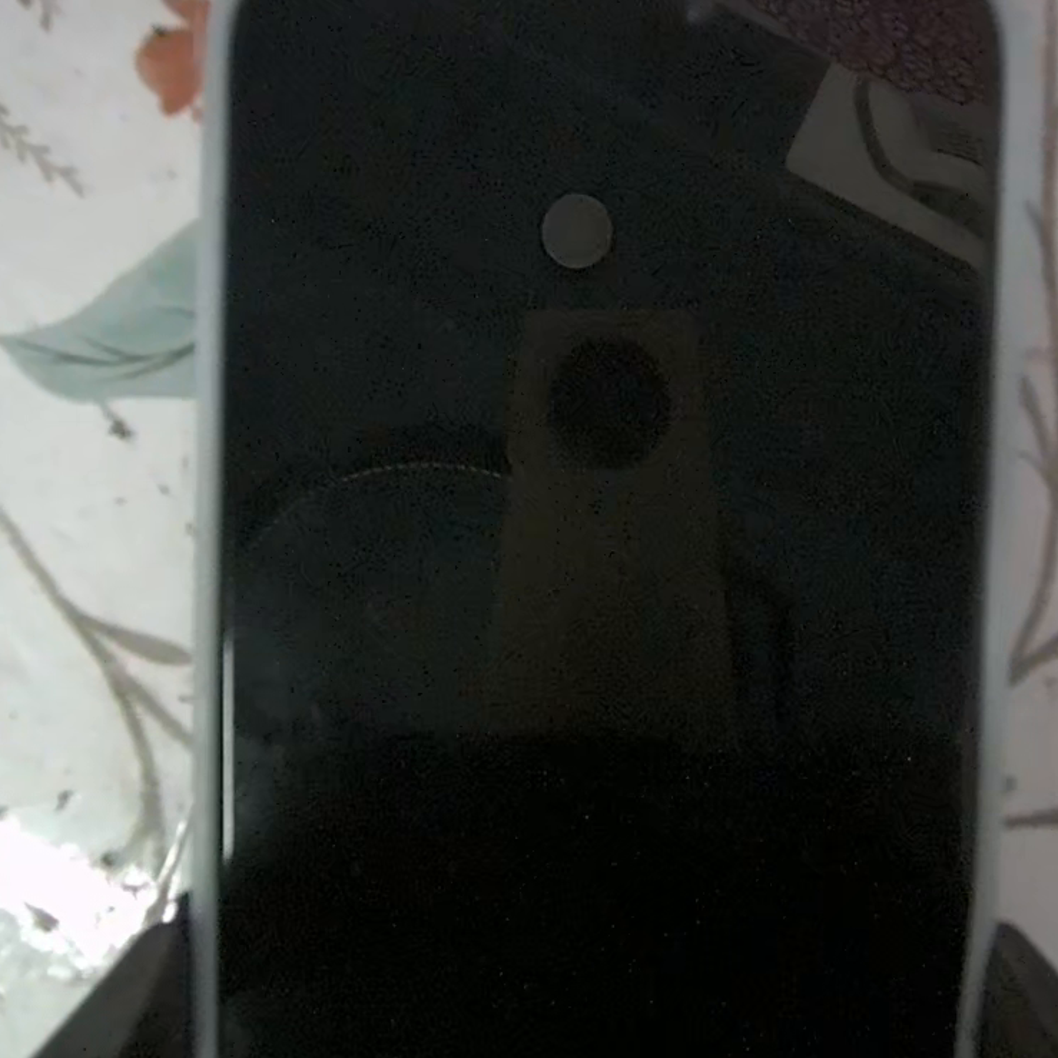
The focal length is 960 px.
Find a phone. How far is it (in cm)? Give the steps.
Pixel: (609, 360)
Edges: (201, 599), (987, 610)
Size in the image = sqrt((987 - 201)^2 + (610 - 599)^2) = 786 px
Actual size ≈ 7.6 cm
Depth = focal length * actual size / size in the image = 960 * 7.6 / 786 = 9.3 cm
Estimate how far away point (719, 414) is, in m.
0.092
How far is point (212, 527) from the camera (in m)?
0.093
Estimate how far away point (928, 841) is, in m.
0.092
